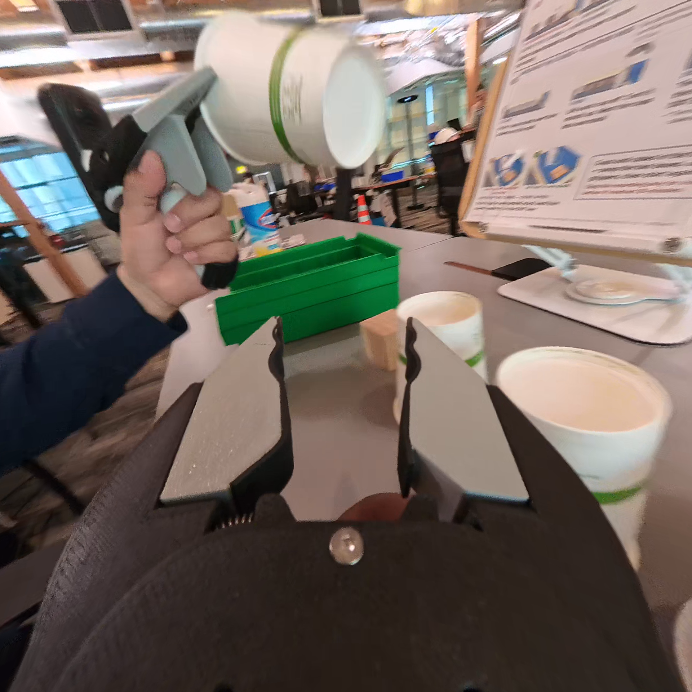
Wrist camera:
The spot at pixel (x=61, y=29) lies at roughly 287 cm from the camera.
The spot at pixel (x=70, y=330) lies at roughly 27 cm from the camera.
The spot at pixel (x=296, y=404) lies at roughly 33 cm from the camera.
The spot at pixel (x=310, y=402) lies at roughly 33 cm from the camera.
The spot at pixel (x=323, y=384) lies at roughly 35 cm from the camera.
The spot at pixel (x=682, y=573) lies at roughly 15 cm from the camera.
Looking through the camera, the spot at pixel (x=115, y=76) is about 439 cm away.
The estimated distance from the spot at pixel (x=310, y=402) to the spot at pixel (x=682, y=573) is 29 cm.
